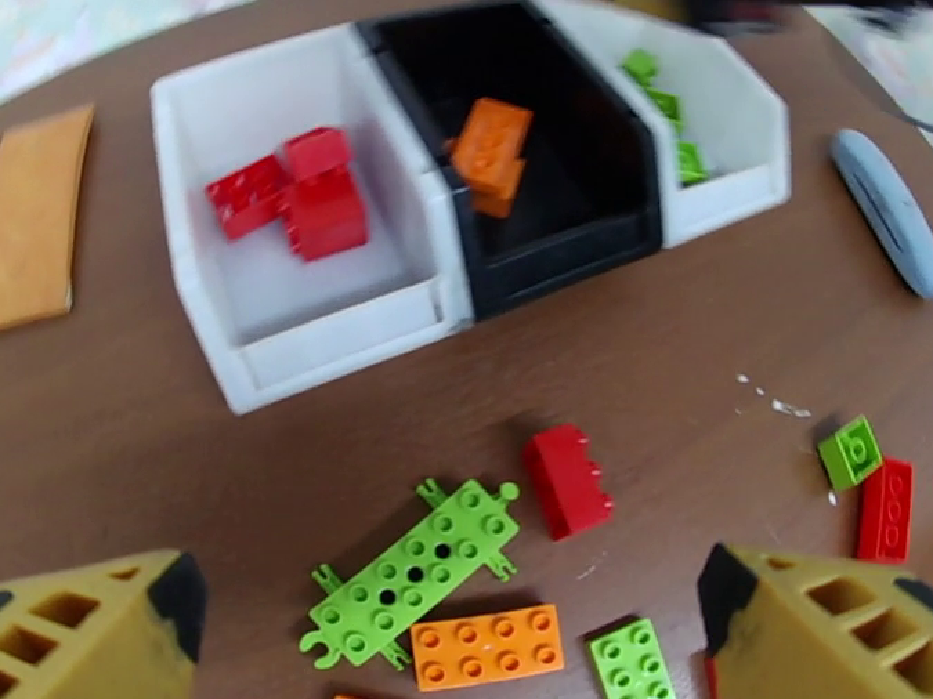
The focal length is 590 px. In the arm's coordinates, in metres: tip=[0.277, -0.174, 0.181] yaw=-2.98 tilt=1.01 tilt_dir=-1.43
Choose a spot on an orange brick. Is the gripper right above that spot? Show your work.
Orange brick: at (512, 644)
Spot straight below the gripper: (432, 611)
Gap right in the picture: about 0.035 m
Gap up in the picture: about -0.016 m
Picture right, in the arm's axes = (cos(yaw), sin(yaw)) = (cos(-2.98), sin(-2.98)) = (-0.987, -0.161)
Picture up, in the arm's axes = (-sin(yaw), cos(yaw)) = (0.161, -0.987)
Move = gap right * picture right + gap up * picture up = 0.035 * (-0.987, -0.161) + (-0.016) * (0.161, -0.987) = (-0.037, 0.010) m
New position = tip + move = (0.277, -0.174) + (-0.037, 0.010) = (0.240, -0.164) m
Distance to move = sqrt((-0.037)^2 + 0.010^2) = 0.038 m
Lined up (within 0.02 m)? 0.038 >= 0.02, so no
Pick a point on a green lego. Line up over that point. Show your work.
Green lego: at (635, 680)
Spot straight below the gripper: (432, 611)
Gap right in the picture: about 0.095 m
Gap up in the picture: about -0.042 m
Picture right, in the arm's axes = (cos(yaw), sin(yaw)) = (cos(-2.98), sin(-2.98)) = (-0.987, -0.161)
Picture up, in the arm's axes = (-sin(yaw), cos(yaw)) = (0.161, -0.987)
Move = gap right * picture right + gap up * picture up = 0.095 * (-0.987, -0.161) + (-0.042) * (0.161, -0.987) = (-0.101, 0.026) m
New position = tip + move = (0.277, -0.174) + (-0.101, 0.026) = (0.176, -0.148) m
Distance to move = sqrt((-0.101)^2 + 0.026^2) = 0.104 m
Lined up to begin with (within 0.02 m)? 0.104 >= 0.02, so no
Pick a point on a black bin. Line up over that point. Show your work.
Black bin: at (572, 202)
Spot straight below the gripper: (432, 611)
Gap right in the picture: about 0.086 m
Gap up in the picture: about 0.232 m
Picture right, in the arm's axes = (cos(yaw), sin(yaw)) = (cos(-2.98), sin(-2.98)) = (-0.987, -0.161)
Picture up, in the arm's axes = (-sin(yaw), cos(yaw)) = (0.161, -0.987)
Move = gap right * picture right + gap up * picture up = 0.086 * (-0.987, -0.161) + 0.232 * (0.161, -0.987) = (-0.048, -0.243) m
New position = tip + move = (0.277, -0.174) + (-0.048, -0.243) = (0.229, -0.417) m
Distance to move = sqrt((-0.048)^2 + (-0.243)^2) = 0.248 m
Lined up to begin with (within 0.02 m)? 0.248 >= 0.02, so no
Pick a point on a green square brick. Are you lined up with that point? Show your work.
Green square brick: at (849, 455)
Spot straight below the gripper: (432, 611)
Gap right in the picture: about 0.240 m
Gap up in the picture: about 0.057 m
Picture right, in the arm's axes = (cos(yaw), sin(yaw)) = (cos(-2.98), sin(-2.98)) = (-0.987, -0.161)
Picture up, in the arm's axes = (-sin(yaw), cos(yaw)) = (0.161, -0.987)
Move = gap right * picture right + gap up * picture up = 0.240 * (-0.987, -0.161) + 0.057 * (0.161, -0.987) = (-0.228, -0.095) m
New position = tip + move = (0.277, -0.174) + (-0.228, -0.095) = (0.049, -0.269) m
Distance to move = sqrt((-0.228)^2 + (-0.095)^2) = 0.247 m
Lined up (within 0.02 m)? 0.247 >= 0.02, so no
